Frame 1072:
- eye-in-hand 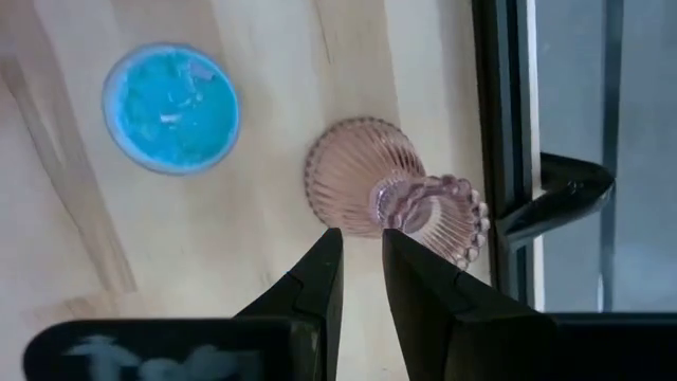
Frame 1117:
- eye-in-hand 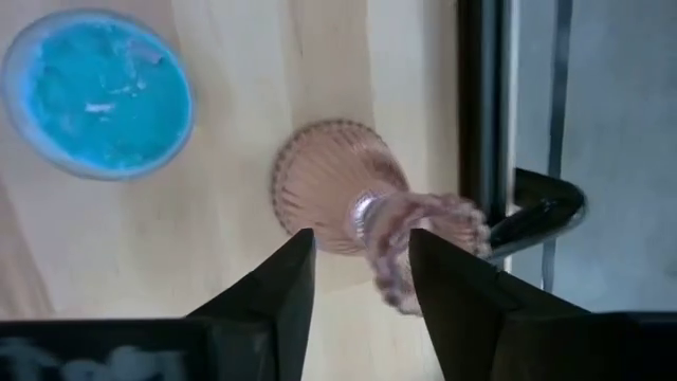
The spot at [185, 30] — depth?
It's 14.6 centimeters away.
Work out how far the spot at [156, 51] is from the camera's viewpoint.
The depth is 11.6 centimeters.
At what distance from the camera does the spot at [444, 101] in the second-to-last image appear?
20.8 centimeters.
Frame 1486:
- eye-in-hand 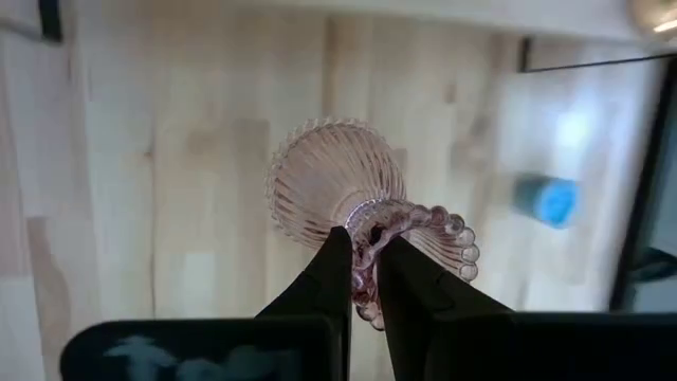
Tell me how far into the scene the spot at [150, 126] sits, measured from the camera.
It's 26.1 centimeters away.
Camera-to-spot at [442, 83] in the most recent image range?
I'd estimate 32.0 centimeters.
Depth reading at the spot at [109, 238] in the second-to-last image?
The spot at [109, 238] in the second-to-last image sits about 15.4 centimeters away.
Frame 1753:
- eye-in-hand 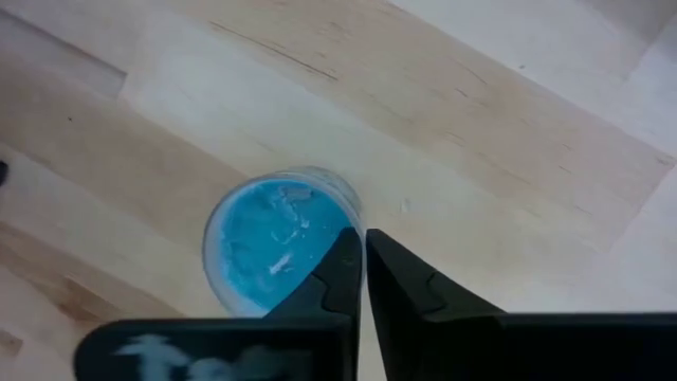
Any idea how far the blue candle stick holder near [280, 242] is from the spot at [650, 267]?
About 14.8 centimeters apart.
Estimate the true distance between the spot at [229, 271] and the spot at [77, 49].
It's about 11.8 centimeters.
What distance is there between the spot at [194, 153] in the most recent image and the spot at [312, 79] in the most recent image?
They're about 6.1 centimeters apart.
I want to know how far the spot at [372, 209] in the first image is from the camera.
The depth is 17.2 centimeters.
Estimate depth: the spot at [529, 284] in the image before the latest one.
It's about 40.4 centimeters away.
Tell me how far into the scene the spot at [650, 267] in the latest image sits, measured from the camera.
That's 13.6 centimeters.
